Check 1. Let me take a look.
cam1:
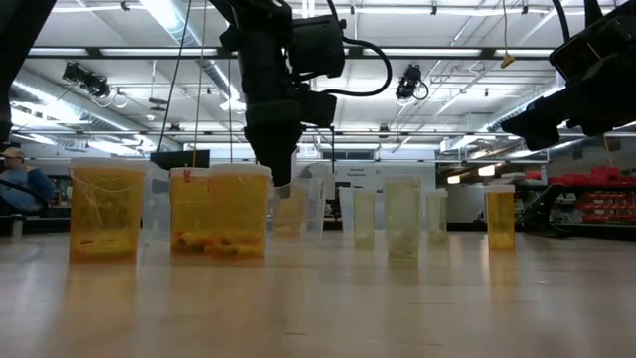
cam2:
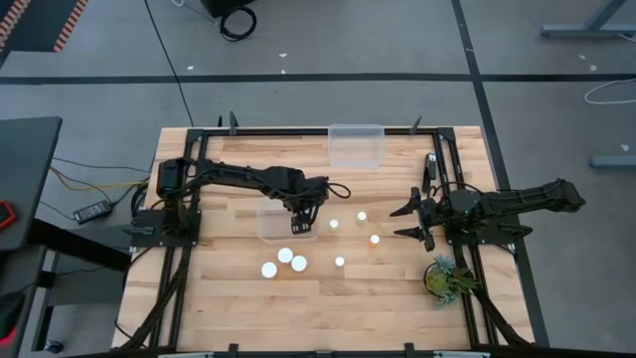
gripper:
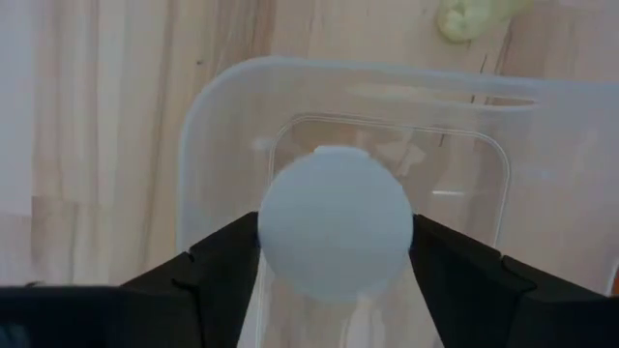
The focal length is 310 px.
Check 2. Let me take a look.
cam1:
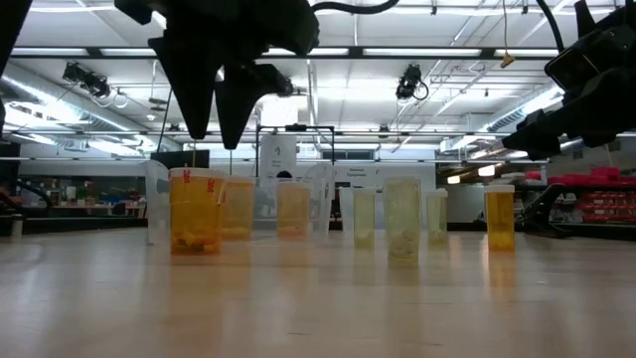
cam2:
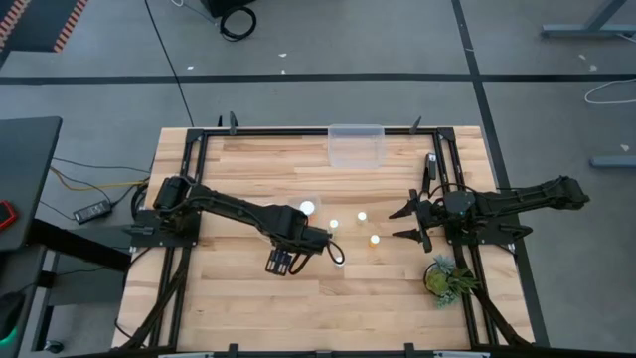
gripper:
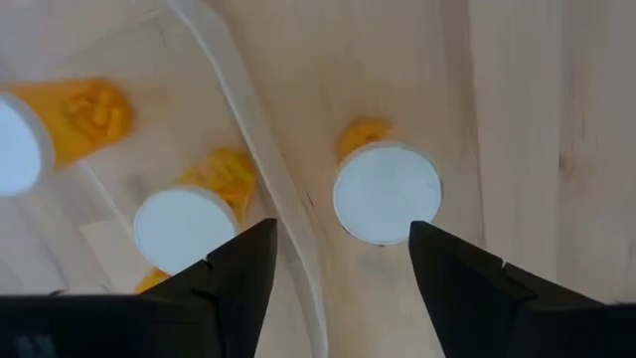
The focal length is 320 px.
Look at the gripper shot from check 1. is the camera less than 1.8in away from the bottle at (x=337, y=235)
no
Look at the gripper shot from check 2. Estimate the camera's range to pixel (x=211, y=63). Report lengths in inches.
The image puts pixel (x=211, y=63) at a depth of 7.0in.
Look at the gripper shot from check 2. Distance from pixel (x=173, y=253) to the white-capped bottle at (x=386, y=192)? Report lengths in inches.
The distance from the white-capped bottle at (x=386, y=192) to pixel (x=173, y=253) is 3.8in.
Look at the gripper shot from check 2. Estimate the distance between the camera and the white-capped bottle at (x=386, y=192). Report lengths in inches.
The estimated depth of the white-capped bottle at (x=386, y=192) from the camera is 5.3in.
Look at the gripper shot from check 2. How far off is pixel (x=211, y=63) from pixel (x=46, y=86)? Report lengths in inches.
The real-world distance between pixel (x=46, y=86) and pixel (x=211, y=63) is approximately 3.0in.
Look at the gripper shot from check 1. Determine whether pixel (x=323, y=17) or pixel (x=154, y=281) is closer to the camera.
Between pixel (x=323, y=17) and pixel (x=154, y=281), the one that comes first in depth is pixel (x=154, y=281).
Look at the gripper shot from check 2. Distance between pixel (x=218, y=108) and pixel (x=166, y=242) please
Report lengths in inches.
The 3D distance between pixel (x=218, y=108) and pixel (x=166, y=242) comes to 3.3in.
